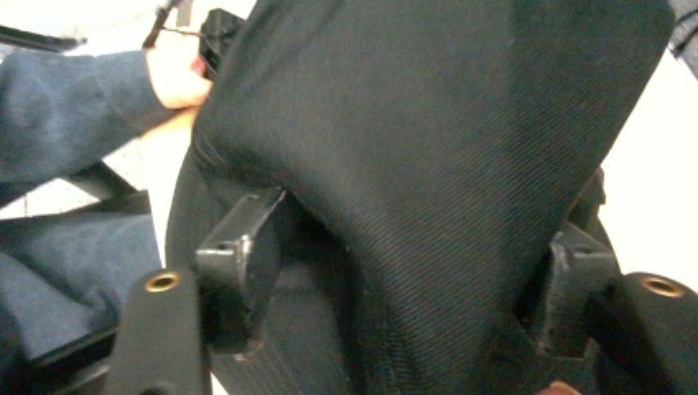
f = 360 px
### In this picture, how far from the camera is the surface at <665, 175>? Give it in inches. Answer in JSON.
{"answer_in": 14.2}

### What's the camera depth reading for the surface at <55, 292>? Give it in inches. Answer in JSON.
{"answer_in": 13.9}

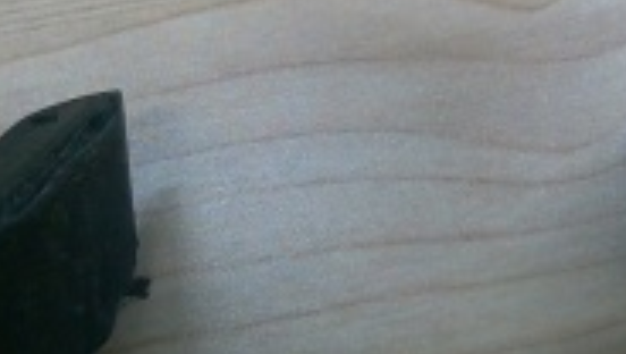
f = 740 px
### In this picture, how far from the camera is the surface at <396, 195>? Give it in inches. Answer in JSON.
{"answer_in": 4.5}

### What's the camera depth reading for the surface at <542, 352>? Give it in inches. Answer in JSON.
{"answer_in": 4.2}

